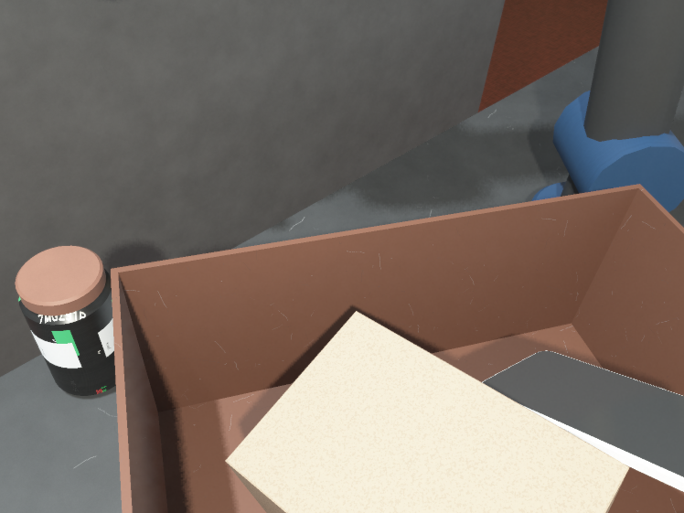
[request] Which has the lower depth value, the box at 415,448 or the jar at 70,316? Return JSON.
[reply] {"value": "box"}
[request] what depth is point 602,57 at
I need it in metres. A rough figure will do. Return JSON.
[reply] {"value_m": 0.54}
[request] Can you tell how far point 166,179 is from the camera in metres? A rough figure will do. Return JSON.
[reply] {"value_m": 0.98}
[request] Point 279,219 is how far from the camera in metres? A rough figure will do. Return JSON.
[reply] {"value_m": 1.25}
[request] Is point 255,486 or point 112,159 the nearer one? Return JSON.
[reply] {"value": "point 255,486"}
